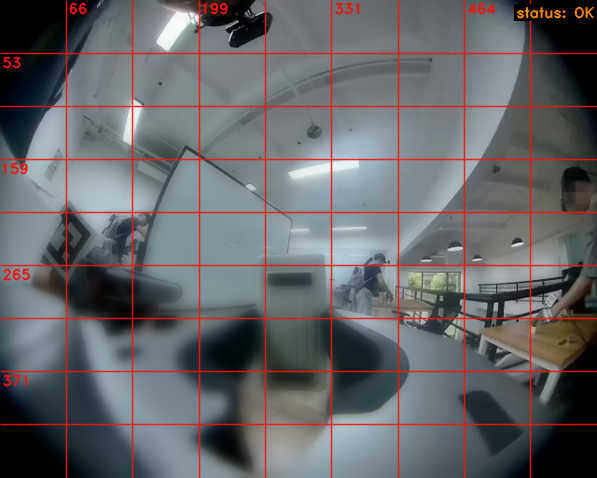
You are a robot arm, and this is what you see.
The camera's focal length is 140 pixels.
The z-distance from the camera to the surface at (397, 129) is 1.86 meters.
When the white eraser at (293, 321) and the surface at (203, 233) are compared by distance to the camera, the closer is the white eraser at (293, 321).
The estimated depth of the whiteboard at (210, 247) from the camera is 0.79 meters.
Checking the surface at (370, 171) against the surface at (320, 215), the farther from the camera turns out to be the surface at (320, 215).
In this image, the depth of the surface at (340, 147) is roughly 2.59 meters.
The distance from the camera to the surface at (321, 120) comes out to 2.04 meters.
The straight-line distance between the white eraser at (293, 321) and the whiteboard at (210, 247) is 0.87 meters.
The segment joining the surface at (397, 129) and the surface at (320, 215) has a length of 4.28 meters.
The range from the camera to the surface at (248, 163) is 3.29 meters.
